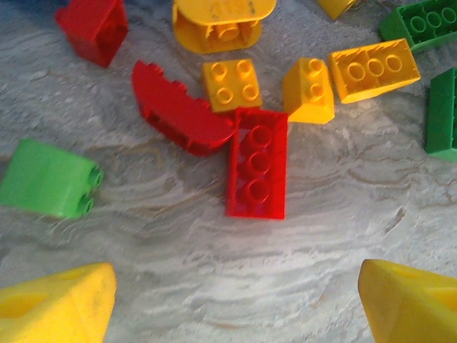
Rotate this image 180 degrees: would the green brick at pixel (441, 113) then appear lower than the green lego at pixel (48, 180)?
yes
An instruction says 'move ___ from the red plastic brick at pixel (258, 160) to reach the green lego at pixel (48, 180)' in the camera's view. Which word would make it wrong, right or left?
right
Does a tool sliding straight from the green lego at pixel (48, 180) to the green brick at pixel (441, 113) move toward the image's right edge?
yes
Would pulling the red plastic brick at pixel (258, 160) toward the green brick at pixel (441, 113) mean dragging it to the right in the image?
yes
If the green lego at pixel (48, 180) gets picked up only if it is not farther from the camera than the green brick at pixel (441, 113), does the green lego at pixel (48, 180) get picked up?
yes
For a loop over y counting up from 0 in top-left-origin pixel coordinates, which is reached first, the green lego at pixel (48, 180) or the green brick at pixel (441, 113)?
the green brick
